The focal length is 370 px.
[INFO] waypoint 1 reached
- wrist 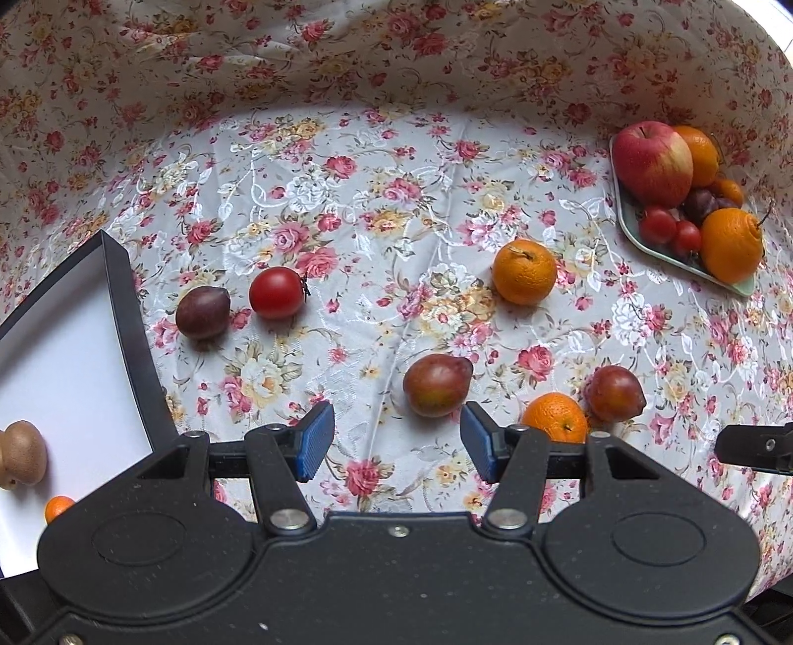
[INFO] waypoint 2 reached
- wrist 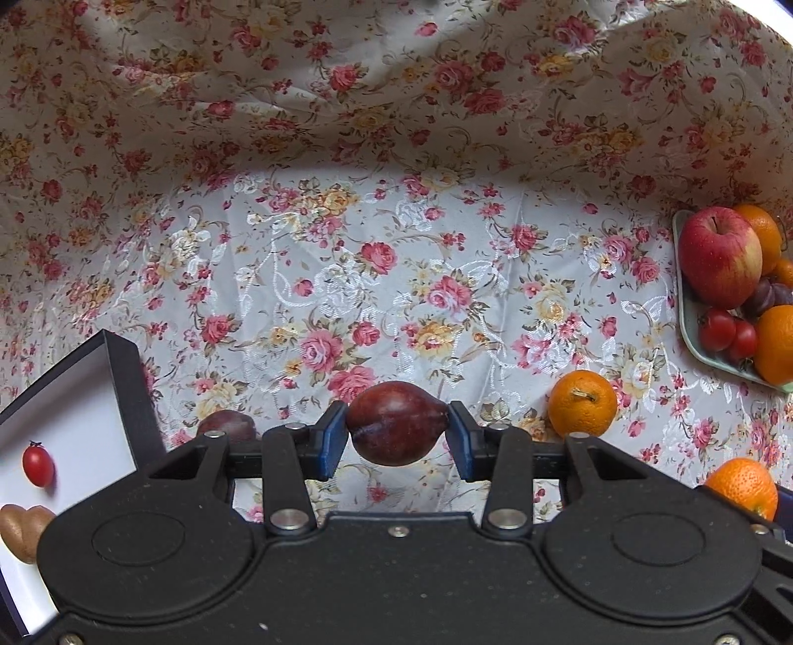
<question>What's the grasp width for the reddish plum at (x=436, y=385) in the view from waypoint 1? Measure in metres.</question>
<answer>0.037 m</answer>
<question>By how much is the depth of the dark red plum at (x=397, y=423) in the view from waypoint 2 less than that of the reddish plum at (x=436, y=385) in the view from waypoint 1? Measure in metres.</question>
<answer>0.067 m</answer>
